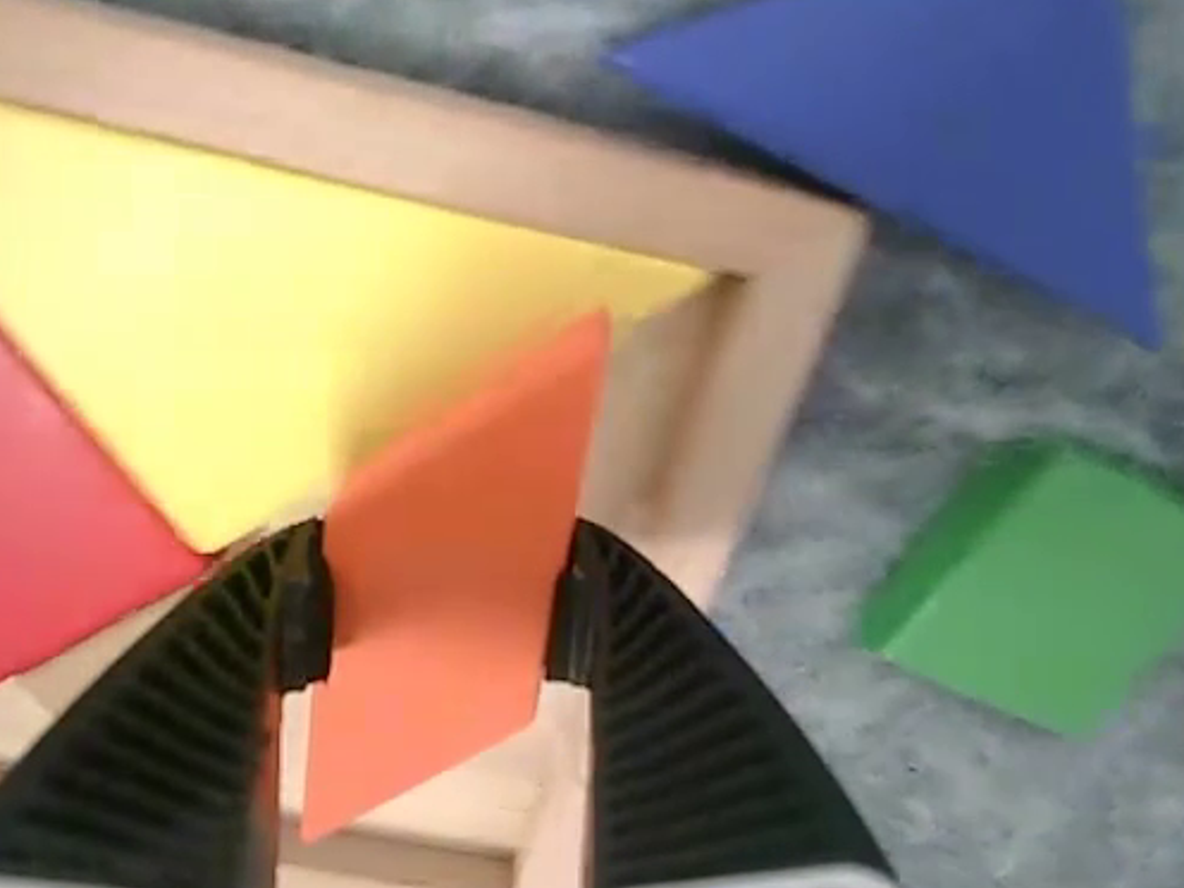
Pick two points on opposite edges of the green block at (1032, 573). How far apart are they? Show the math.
True span ~ 3.7 cm
Edge pixels: (926, 521), (1176, 645)
Span in the image = sqrt((1176 - 926)**2 + (645 - 521)**2) = 279 px
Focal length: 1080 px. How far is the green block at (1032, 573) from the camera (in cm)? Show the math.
Depth = focal length * true span / span in the image = 1080 * 3.7 / 279 = 14.3 cm
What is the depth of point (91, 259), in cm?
12.3
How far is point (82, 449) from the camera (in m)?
0.133
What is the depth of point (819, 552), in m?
0.148
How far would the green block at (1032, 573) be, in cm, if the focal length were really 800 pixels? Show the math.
Depth = focal length * true span / span in the image = 800 * 3.7 / 279 = 10.6 cm
